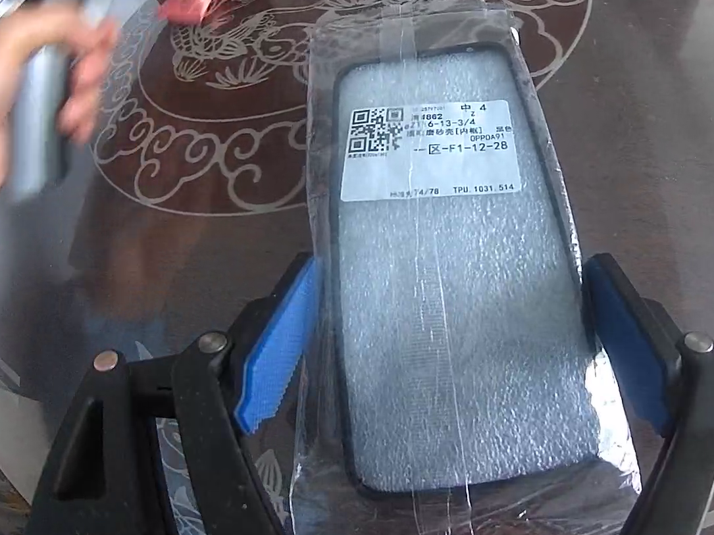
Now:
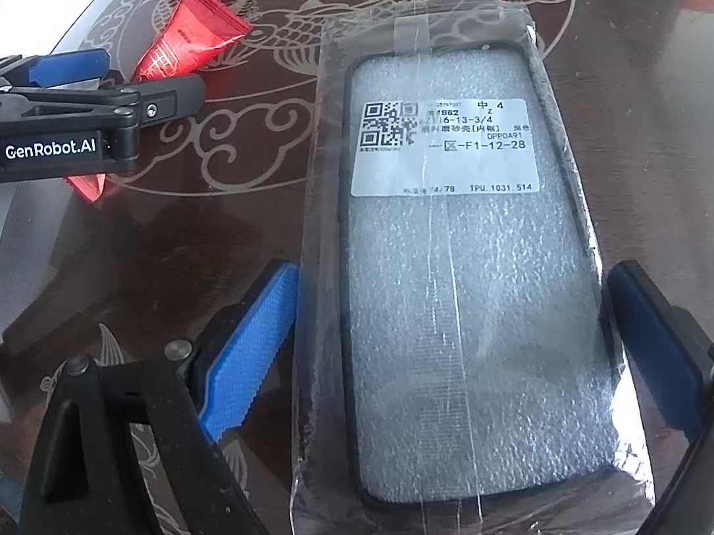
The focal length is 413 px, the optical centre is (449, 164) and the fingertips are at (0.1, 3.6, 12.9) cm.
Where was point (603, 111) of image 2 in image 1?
[628, 118]
